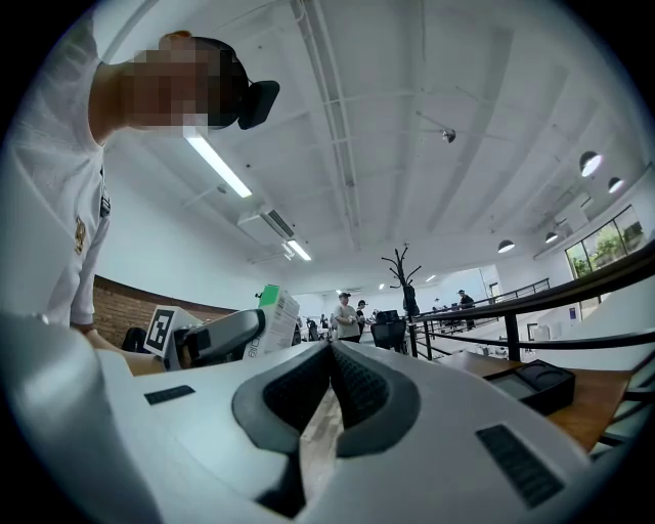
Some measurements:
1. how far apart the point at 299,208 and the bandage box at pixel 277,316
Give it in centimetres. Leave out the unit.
393.5
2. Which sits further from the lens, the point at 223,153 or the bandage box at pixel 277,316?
point at 223,153
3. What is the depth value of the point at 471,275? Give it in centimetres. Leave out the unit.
561.5
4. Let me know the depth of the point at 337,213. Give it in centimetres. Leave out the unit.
409.2
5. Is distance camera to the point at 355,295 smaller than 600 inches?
yes
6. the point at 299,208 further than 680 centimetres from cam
no
